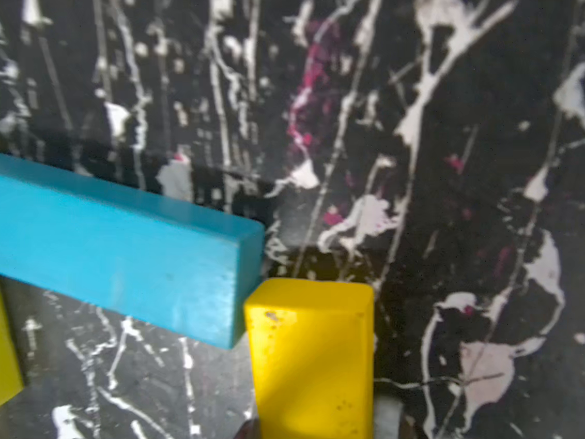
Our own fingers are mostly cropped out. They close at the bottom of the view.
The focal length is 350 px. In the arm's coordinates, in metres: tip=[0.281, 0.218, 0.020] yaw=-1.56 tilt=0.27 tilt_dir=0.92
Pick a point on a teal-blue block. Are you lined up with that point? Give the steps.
Teal-blue block: at (94, 242)
Spot straight below the gripper: (335, 437)
Gap right in the image ~ -0.061 m
Gap up in the image ~ 0.050 m
Image right, in the arm's axes = (cos(yaw), sin(yaw)) = (cos(-1.56), sin(-1.56)) = (0.011, -1.000)
Image up, in the arm's axes = (-sin(yaw), cos(yaw)) = (1.000, 0.011)
Move = gap right * image right + gap up * image up = -0.061 * (0.011, -1.000) + 0.050 * (1.000, 0.011) = (0.049, 0.062) m
New position = tip + move = (0.281, 0.218) + (0.049, 0.062) = (0.330, 0.280) m
Length of the move = sqrt(0.049**2 + 0.062**2) = 0.079 m
Lined up (within 0.02 m)? 0.079 >= 0.02, so no
